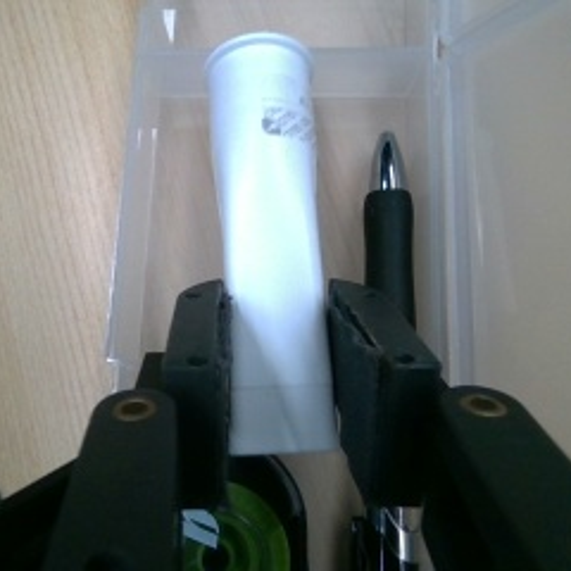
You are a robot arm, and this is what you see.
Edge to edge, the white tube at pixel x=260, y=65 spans 17 mm.
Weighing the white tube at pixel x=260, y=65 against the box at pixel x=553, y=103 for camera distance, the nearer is the white tube.
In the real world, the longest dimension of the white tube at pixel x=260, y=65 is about 78 mm.
